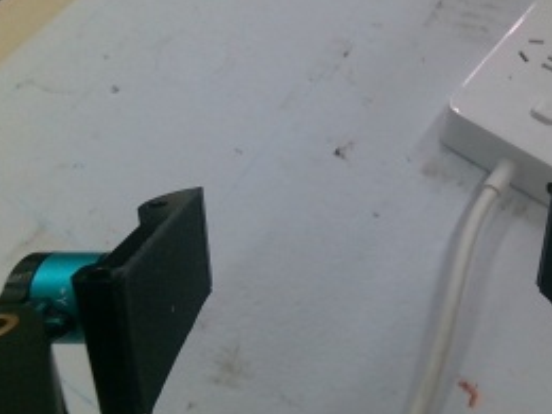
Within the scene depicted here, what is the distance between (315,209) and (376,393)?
0.096 metres

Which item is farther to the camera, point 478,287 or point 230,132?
point 230,132

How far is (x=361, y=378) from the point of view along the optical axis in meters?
0.199

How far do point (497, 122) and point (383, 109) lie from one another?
0.071m

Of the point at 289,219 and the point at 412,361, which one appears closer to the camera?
the point at 412,361

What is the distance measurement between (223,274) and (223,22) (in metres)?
0.184

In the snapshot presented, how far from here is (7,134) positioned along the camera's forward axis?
30.8 centimetres

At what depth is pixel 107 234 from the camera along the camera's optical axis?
0.259 metres

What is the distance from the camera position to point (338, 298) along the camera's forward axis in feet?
0.716

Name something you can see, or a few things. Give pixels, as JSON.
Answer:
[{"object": "cord", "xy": [451, 306]}]

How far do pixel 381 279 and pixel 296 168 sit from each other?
7.9 centimetres

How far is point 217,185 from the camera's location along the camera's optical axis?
262 mm

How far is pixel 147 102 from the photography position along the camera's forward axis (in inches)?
11.84

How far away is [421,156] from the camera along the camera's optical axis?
24.6 cm

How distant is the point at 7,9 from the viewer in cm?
39.2

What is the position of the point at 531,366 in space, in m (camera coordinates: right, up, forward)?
(0.111, -0.070, 0.187)

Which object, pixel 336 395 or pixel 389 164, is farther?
pixel 389 164

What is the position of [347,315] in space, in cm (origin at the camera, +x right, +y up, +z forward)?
(3.4, -5.1, 21.4)
